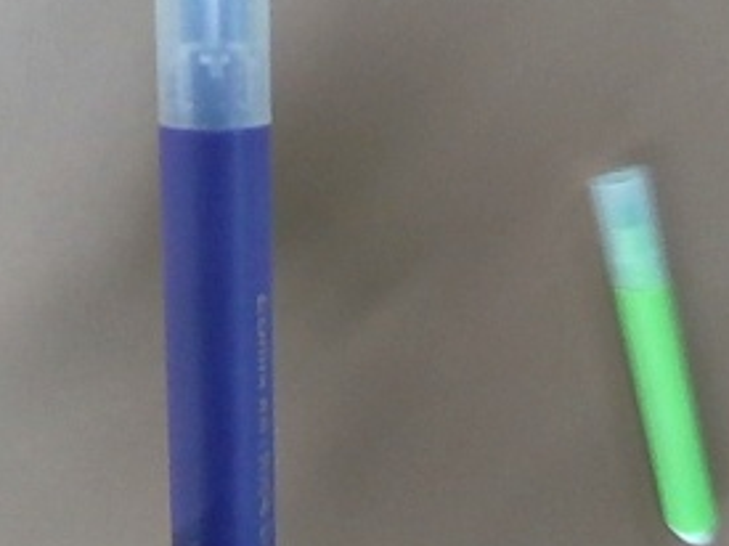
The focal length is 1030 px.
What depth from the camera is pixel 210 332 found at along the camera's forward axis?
0.461 feet

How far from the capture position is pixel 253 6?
5.28 inches

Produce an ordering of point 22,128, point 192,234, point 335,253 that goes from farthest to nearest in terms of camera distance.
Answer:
point 335,253
point 22,128
point 192,234

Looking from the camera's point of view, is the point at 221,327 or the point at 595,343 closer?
the point at 221,327

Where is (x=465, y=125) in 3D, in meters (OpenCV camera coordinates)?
(0.027, -0.041, 0.289)

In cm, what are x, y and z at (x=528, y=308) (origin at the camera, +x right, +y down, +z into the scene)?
(4.8, 1.0, 31.2)

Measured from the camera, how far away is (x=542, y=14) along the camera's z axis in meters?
0.281

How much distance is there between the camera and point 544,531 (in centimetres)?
34.1

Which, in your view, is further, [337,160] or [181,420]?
[337,160]

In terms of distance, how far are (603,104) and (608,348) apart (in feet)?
0.249

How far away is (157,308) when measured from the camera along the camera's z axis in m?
0.292

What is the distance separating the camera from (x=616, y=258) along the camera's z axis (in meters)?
0.309

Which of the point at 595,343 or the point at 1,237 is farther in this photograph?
the point at 595,343

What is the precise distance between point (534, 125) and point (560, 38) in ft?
0.082

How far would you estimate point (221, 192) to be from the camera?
0.136 meters

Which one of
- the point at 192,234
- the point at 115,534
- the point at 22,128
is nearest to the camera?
the point at 192,234

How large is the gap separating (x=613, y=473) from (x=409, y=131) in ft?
0.437

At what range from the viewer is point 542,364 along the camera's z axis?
319 millimetres

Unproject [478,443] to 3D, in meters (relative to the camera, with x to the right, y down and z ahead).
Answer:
(0.035, 0.053, 0.325)

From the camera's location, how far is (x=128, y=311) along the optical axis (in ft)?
0.954

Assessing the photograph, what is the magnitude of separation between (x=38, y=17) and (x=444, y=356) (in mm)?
151

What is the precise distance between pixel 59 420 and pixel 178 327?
17.3cm

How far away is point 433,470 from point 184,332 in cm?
19.7
